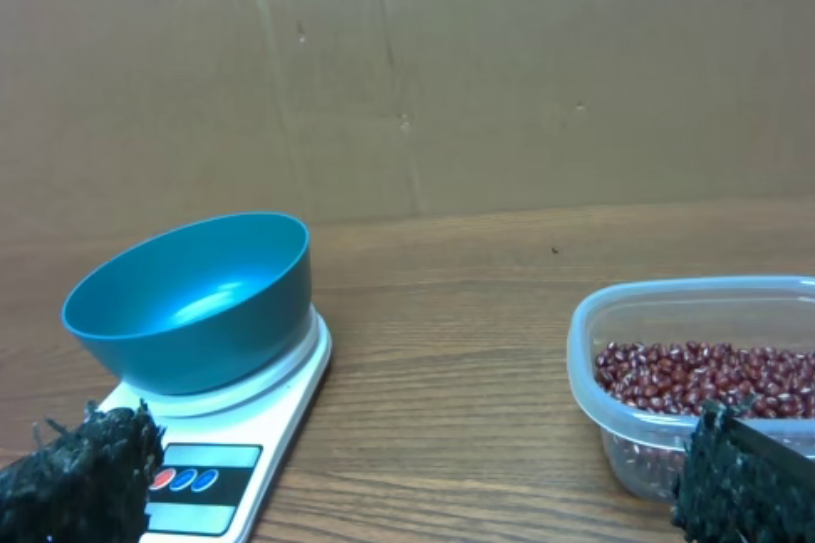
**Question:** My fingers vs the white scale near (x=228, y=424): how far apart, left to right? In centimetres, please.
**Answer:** 13 centimetres left, approximately.

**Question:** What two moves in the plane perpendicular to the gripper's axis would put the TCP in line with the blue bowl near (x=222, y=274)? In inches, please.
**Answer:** Move 7 inches left and 6 inches down.

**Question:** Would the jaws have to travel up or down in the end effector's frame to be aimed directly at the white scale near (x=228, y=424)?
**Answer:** You'd move down.

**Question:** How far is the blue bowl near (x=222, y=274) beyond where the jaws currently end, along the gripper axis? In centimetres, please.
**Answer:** It's 33 centimetres.

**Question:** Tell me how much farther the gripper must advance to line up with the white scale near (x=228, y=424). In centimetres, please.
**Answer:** Roughly 19 centimetres.

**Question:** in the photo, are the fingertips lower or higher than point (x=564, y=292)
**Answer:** In the photo, the fingertips appear lower than point (x=564, y=292).

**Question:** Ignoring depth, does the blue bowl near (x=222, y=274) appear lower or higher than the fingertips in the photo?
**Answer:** In the photo, the blue bowl near (x=222, y=274) appears higher than the fingertips.

